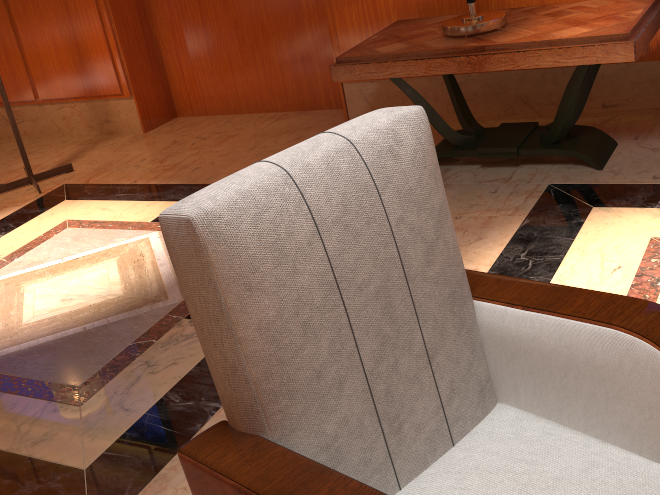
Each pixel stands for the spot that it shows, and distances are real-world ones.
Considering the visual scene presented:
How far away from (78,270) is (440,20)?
2.01m

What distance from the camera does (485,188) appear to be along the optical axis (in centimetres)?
377

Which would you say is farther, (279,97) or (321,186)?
(279,97)

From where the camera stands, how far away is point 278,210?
1389 mm

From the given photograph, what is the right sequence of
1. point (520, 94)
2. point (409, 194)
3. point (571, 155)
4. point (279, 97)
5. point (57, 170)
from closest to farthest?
point (409, 194) < point (571, 155) < point (520, 94) < point (57, 170) < point (279, 97)

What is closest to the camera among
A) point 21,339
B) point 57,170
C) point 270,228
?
point 270,228

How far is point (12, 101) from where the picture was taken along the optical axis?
6159mm

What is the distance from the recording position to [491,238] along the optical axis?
3310 mm

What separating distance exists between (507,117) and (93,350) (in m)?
2.51

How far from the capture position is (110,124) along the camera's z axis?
5883 mm

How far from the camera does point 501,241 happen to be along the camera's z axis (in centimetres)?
327

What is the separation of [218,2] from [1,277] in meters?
2.40

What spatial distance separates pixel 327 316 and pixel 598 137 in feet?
9.12

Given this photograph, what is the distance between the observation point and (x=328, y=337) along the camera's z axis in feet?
4.74

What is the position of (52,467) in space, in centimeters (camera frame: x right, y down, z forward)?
(-78, 62, 248)

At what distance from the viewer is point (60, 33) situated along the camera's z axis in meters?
5.67

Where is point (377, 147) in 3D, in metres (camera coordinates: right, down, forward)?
(0.08, -0.17, 1.53)

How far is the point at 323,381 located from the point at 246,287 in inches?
8.4

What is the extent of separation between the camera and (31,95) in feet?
19.8

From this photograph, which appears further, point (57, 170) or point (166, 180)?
point (57, 170)

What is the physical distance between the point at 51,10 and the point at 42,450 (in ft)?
12.6

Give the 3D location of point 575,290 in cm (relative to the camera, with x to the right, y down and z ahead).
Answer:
(45, 8, 165)

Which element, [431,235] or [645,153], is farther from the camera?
[645,153]
